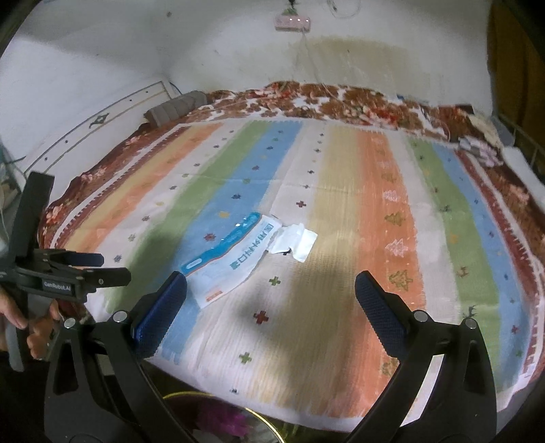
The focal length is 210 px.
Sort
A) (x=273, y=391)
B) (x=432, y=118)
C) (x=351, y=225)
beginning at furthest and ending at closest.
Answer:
(x=432, y=118) → (x=351, y=225) → (x=273, y=391)

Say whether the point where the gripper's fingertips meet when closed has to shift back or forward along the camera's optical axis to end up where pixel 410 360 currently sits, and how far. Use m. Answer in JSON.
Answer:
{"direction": "back", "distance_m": 0.087}

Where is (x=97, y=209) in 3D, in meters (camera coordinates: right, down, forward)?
(-0.549, -0.018, 0.496)

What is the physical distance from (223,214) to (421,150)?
659 mm

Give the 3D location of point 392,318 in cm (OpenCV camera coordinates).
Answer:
(4.9, 4.2, 6.7)

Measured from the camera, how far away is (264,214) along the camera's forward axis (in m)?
0.405

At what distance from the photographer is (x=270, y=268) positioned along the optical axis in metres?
0.315

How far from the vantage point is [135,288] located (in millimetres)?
303

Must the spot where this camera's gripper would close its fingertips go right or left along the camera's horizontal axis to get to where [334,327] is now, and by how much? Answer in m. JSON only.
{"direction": "right", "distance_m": 0.082}

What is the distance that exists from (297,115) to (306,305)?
781 mm

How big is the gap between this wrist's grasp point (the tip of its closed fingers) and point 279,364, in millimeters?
164

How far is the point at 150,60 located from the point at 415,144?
162.9 centimetres

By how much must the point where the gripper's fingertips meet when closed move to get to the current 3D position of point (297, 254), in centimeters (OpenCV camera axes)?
(4.2, 2.5, 19.8)

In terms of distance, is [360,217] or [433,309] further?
[360,217]

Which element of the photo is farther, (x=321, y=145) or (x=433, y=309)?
(x=321, y=145)

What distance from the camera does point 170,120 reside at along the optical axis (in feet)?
3.303

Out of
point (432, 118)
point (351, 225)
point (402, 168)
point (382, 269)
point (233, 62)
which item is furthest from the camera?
point (233, 62)

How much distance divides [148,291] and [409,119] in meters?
1.074

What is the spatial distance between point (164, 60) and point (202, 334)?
1638 mm

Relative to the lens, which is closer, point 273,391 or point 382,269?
point 273,391

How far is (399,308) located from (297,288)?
0.736 ft

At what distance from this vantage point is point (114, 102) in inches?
33.41

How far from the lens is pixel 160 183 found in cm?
54.3

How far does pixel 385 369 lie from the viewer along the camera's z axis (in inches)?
7.08

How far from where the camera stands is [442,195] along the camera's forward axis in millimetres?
390

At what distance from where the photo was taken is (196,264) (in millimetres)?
333

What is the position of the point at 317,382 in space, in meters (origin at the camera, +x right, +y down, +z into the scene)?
(0.056, 0.199, 0.185)
